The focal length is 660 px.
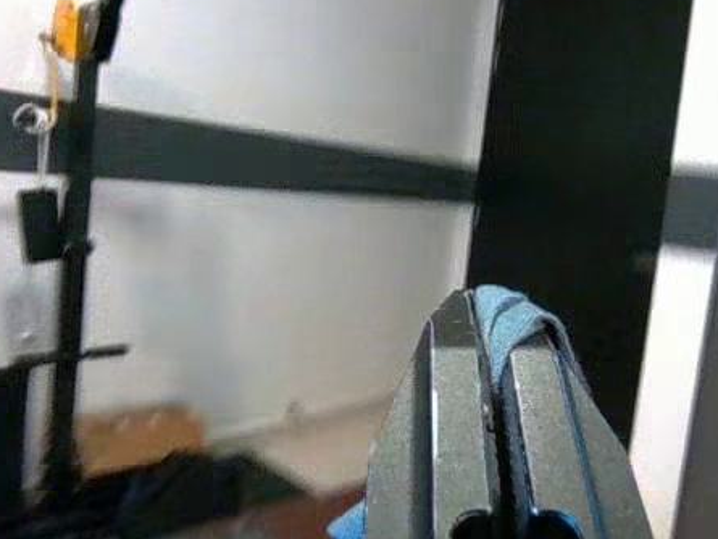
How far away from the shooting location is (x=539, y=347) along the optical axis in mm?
82

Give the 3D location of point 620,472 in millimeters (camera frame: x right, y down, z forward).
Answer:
(29, 22, 71)

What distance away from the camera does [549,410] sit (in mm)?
77

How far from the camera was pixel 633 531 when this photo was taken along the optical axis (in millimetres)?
65

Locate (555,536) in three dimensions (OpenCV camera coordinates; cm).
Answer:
(2.1, 2.8, 6.9)

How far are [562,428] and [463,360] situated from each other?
0.055ft

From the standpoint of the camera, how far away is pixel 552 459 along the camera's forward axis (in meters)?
0.073

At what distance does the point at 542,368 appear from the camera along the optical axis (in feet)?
0.263

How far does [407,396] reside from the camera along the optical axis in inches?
3.51

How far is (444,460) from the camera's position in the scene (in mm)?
76

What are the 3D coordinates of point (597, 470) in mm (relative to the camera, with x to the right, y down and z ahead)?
(27, 22, 71)

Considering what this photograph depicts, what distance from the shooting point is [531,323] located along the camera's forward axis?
88mm

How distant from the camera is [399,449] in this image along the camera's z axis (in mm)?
80
